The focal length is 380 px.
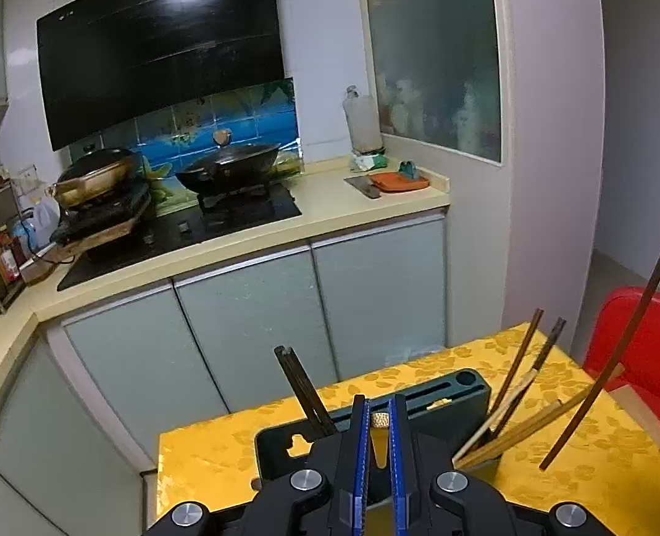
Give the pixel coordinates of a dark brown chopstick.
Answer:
(626, 340)

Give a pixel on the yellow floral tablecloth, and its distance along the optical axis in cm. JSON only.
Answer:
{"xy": [599, 503], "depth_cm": 29.1}

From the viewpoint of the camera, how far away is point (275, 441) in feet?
1.025

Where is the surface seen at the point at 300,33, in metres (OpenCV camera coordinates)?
(-0.135, -0.868, 1.208)

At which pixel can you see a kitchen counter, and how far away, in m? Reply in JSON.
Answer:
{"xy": [260, 232], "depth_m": 0.933}

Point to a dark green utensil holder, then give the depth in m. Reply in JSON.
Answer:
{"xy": [445, 398], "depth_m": 0.305}

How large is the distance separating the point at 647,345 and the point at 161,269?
1.178m

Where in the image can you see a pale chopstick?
[380, 420]

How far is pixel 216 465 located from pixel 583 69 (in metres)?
1.050

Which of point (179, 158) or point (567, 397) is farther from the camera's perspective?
point (179, 158)

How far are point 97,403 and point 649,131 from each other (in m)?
2.619

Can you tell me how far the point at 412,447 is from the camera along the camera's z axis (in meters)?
0.089

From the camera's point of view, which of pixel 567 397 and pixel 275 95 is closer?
pixel 567 397

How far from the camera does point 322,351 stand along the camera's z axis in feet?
3.601

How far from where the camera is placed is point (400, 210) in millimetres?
980

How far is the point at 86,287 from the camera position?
0.852 meters

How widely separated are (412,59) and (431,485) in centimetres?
118.1

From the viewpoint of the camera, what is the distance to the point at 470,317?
102.1cm

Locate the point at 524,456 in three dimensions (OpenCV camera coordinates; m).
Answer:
(0.239, 0.231, 0.384)

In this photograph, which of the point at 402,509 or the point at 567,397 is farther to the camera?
the point at 567,397

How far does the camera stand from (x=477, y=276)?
0.938m

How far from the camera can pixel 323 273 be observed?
0.998 m
